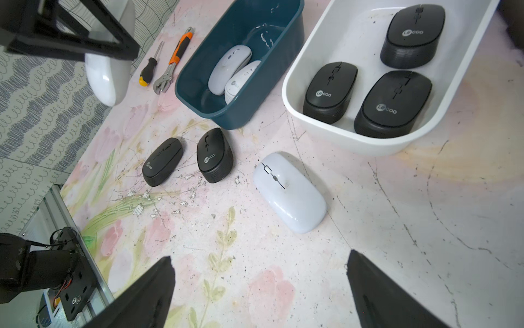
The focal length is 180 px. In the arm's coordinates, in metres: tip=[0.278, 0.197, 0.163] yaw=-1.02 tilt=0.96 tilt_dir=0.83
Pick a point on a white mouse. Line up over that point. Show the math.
White mouse: at (292, 195)
Spot straight below the gripper: (306, 259)
Gap right in the picture ≈ -0.005 m
Gap up in the picture ≈ 0.066 m
Picture right, in the arm's axes = (cos(yaw), sin(yaw)) = (cos(-1.02), sin(-1.02)) = (0.523, -0.852)
Picture up, in the arm's axes = (-sin(yaw), cos(yaw)) = (0.852, 0.523)
Move = gap right · picture right + gap up · picture up = -0.005 · (0.523, -0.852) + 0.066 · (0.852, 0.523) = (0.054, 0.039) m
New position = tip + move = (0.278, 0.197) + (0.054, 0.039) = (0.332, 0.236) m
Distance to move = √(0.054² + 0.039²) = 0.067 m
Lined up to begin with (within 0.02 m)? 0.067 ≥ 0.02, so no
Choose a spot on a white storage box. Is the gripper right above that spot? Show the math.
White storage box: at (348, 34)
Spot straight below the gripper: (306, 259)
Gap right in the picture ≈ 0.104 m
Gap up in the picture ≈ 0.305 m
Picture right, in the arm's axes = (cos(yaw), sin(yaw)) = (cos(-1.02), sin(-1.02)) = (0.523, -0.852)
Picture up, in the arm's axes = (-sin(yaw), cos(yaw)) = (0.852, 0.523)
Move = gap right · picture right + gap up · picture up = 0.104 · (0.523, -0.852) + 0.305 · (0.852, 0.523) = (0.314, 0.071) m
New position = tip + move = (0.278, 0.197) + (0.314, 0.071) = (0.592, 0.268) m
Distance to move = √(0.314² + 0.071²) = 0.322 m
Lined up (within 0.02 m)? 0.322 ≥ 0.02, so no
